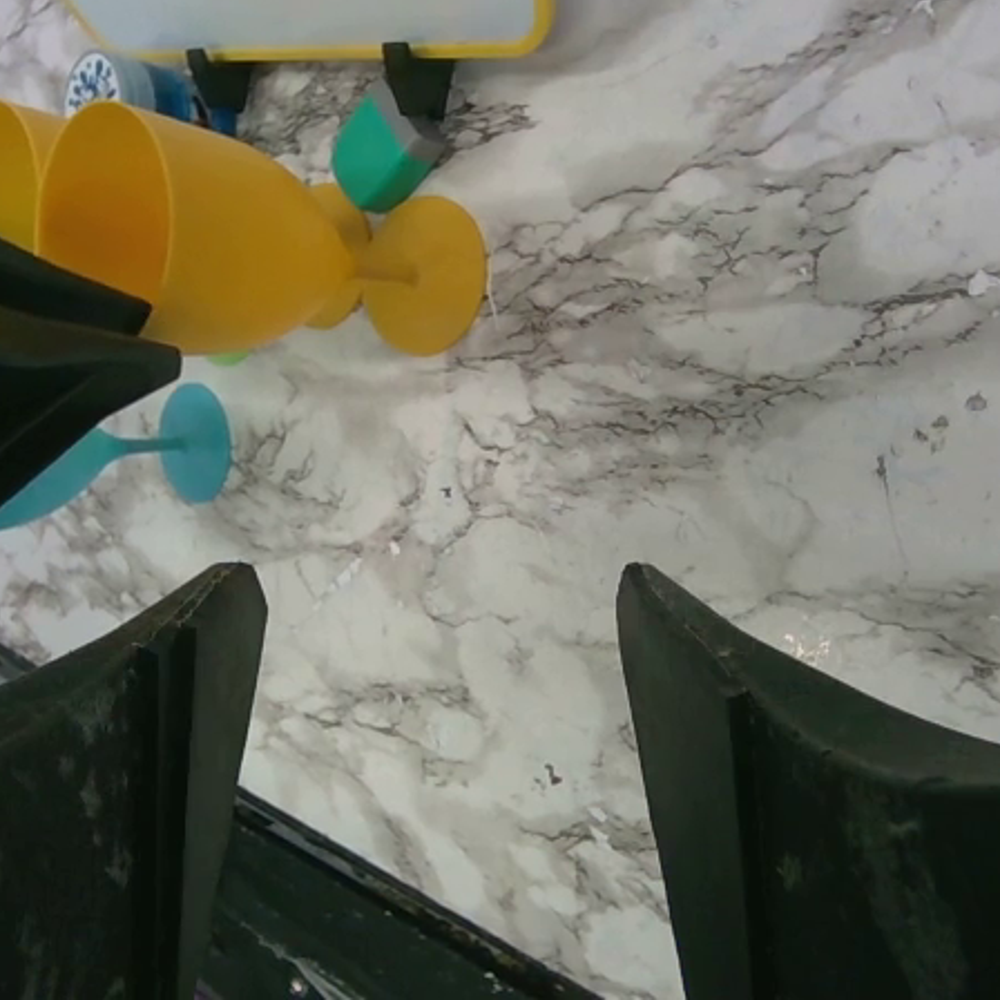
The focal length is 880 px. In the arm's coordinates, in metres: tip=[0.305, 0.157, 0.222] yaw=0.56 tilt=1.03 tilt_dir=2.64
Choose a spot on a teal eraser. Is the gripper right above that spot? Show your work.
Teal eraser: at (385, 150)
Going straight down, the gripper lands at: (827, 509)
Gap right in the picture ≈ -0.185 m
Gap up in the picture ≈ 0.161 m
Picture right, in the arm's axes = (cos(yaw), sin(yaw)) = (cos(0.56), sin(0.56)) = (0.847, 0.531)
Picture up, in the arm's axes = (-sin(yaw), cos(yaw)) = (-0.531, 0.847)
Move = gap right · picture right + gap up · picture up = -0.185 · (0.847, 0.531) + 0.161 · (-0.531, 0.847) = (-0.242, 0.038) m
New position = tip + move = (0.305, 0.157) + (-0.242, 0.038) = (0.063, 0.195) m
Length of the move = √((-0.242)² + 0.038²) = 0.245 m
Lined up (within 0.02 m)? 0.245 ≥ 0.02, so no
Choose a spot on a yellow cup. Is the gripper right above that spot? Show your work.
Yellow cup: at (206, 219)
Going straight down, the gripper lands at: (827, 509)
Gap right in the picture ≈ -0.137 m
Gap up in the picture ≈ 0.096 m
Picture right, in the arm's axes = (cos(yaw), sin(yaw)) = (cos(0.56), sin(0.56)) = (0.847, 0.531)
Picture up, in the arm's axes = (-sin(yaw), cos(yaw)) = (-0.531, 0.847)
Move = gap right · picture right + gap up · picture up = -0.137 · (0.847, 0.531) + 0.096 · (-0.531, 0.847) = (-0.167, 0.009) m
New position = tip + move = (0.305, 0.157) + (-0.167, 0.009) = (0.138, 0.166) m
Length of the move = √((-0.167)² + 0.009²) = 0.167 m
Lined up (within 0.02 m)? 0.167 ≥ 0.02, so no
